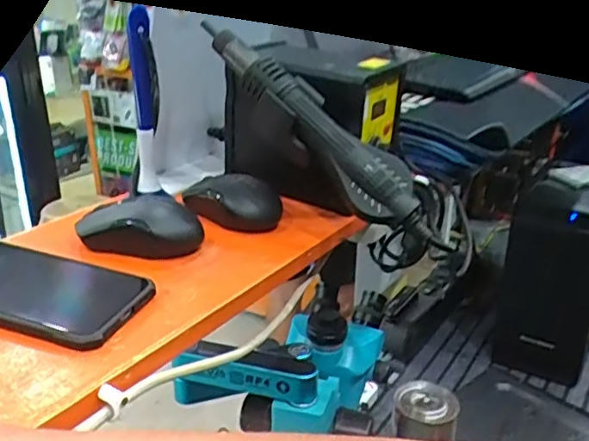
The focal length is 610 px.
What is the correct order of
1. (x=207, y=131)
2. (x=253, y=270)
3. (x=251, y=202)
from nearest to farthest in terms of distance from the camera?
(x=253, y=270)
(x=251, y=202)
(x=207, y=131)

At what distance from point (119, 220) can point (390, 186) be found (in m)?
0.230

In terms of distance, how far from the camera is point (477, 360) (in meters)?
1.217

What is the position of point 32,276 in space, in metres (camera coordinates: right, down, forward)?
(-0.189, 0.041, 0.441)

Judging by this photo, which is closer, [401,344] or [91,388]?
[91,388]

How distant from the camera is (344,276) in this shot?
4.101ft

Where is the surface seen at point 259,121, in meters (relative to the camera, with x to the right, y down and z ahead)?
(-0.033, -0.095, 0.584)

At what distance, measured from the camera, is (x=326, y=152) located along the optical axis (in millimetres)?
538

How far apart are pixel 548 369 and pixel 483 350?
0.405 feet

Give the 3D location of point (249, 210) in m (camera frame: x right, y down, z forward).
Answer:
(-0.041, -0.009, 0.553)

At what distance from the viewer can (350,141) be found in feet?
1.757

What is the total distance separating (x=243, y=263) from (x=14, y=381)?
203 millimetres

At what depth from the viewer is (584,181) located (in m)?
1.191

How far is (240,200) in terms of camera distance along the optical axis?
1.816 ft

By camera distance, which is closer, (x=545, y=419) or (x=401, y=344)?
(x=545, y=419)

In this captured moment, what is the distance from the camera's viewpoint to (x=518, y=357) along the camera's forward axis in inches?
47.27

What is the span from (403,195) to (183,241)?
18.8 centimetres

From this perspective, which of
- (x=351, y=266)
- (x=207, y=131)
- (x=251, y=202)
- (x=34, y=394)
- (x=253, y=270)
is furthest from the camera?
(x=351, y=266)

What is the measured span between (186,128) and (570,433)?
81.1cm

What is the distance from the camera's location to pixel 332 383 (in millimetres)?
694

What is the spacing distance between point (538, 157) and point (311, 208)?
1.085 metres

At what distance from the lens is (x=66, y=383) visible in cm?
35.3
